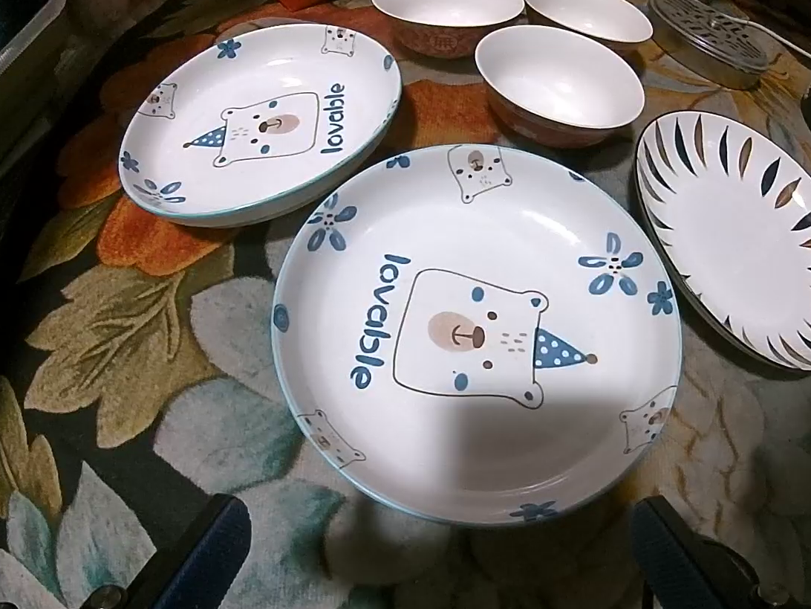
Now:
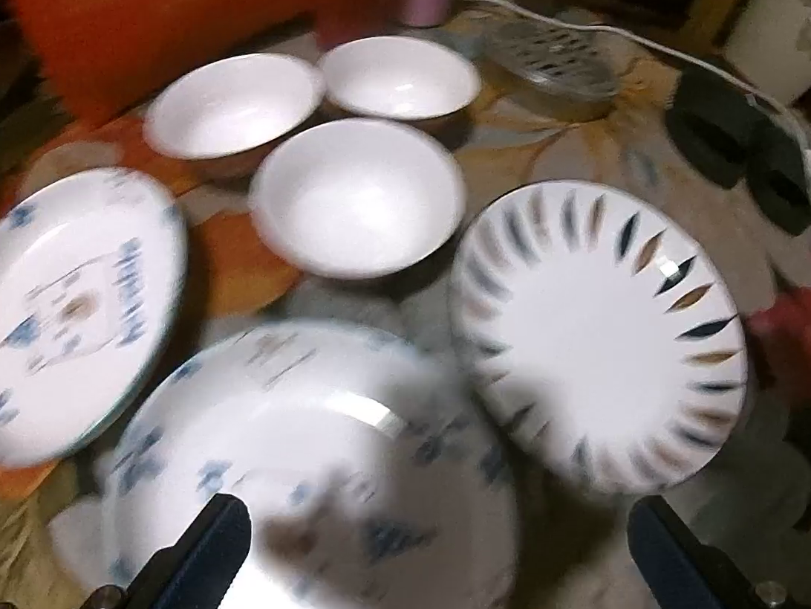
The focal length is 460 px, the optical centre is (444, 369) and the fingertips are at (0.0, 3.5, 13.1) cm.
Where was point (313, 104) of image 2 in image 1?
[522, 9]
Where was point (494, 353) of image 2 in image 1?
[662, 225]
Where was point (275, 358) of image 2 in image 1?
[479, 176]
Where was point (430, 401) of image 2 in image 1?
[614, 236]
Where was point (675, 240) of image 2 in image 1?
[810, 189]
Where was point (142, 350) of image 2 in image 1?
[341, 159]
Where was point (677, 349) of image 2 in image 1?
[807, 277]
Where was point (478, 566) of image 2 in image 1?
[641, 384]
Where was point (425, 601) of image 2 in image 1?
[580, 415]
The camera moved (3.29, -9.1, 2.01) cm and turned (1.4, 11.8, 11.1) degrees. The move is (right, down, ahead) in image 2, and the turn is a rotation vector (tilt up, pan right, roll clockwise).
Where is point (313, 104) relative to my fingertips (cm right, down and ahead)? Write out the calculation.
Match in image 1: (522, 9)
Lens distortion: too large to triangulate
Depth ≈ 24.3 cm
Right of the camera ≈ -8.2 cm
Down from the camera ≈ -16.5 cm
Offset = (right, down, depth) - fingertips = (-8.2, -16.5, 24.3) - (0.0, 3.5, 13.1) = (-8.2, -20.0, 11.2) cm
Would the fingertips close on that exact spot? no
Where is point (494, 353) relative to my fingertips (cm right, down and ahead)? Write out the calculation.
Match in image 1: (662, 225)
Lens distortion: too large to triangulate
Depth ≈ 24.8 cm
Right of the camera = (x - centre x) × depth / focal length = (494 - 444) × 24.8 / 460 = 2.7 cm
Down from the camera = (y - centre y) × depth / focal length = (353 - 369) × 24.8 / 460 = -0.9 cm
Offset = (right, down, depth) - fingertips = (2.7, -0.9, 24.8) - (0.0, 3.5, 13.1) = (2.7, -4.4, 11.7) cm
Would the fingertips close on that exact spot? no
